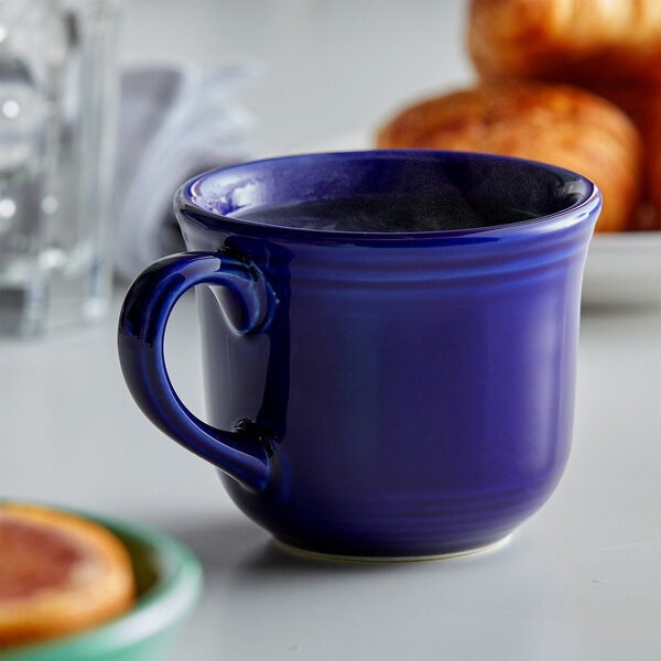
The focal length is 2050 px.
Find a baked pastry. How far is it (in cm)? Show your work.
Position in the image: (532, 136)
Edge pixels: (404, 109), (638, 160)
Size in the image = sqrt((638 - 404)**2 + (160 - 109)**2) = 239 px
Actual size ~ 8.8 cm
Depth = focal length * actual size / size in the image = 2050 * 8.8 / 239 = 75.5 cm
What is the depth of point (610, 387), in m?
0.643
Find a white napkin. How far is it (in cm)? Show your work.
Position in the image: (171, 150)
Edge pixels: (118, 273), (228, 66)
Size in the image = sqrt((228 - 118)**2 + (273 - 66)**2) = 234 px
Actual size ~ 9.2 cm
Depth = focal length * actual size / size in the image = 2050 * 9.2 / 234 = 80.6 cm
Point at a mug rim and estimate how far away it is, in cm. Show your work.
Position in the image: (323, 235)
Edge pixels: (174, 202), (600, 202)
Size in the image = 600 - 174 = 426 px
Actual size ~ 9.5 cm
Depth = focal length * actual size / size in the image = 2050 * 9.5 / 426 = 45.7 cm
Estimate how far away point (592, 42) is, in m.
0.799
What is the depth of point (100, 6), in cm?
73.0
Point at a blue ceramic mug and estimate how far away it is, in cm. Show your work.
Position in the image: (377, 346)
Edge pixels: (119, 353), (575, 339)
Size in the image = sqrt((575 - 119)**2 + (353 - 339)**2) = 456 px
Actual size ~ 10.3 cm
Depth = focal length * actual size / size in the image = 2050 * 10.3 / 456 = 46.3 cm
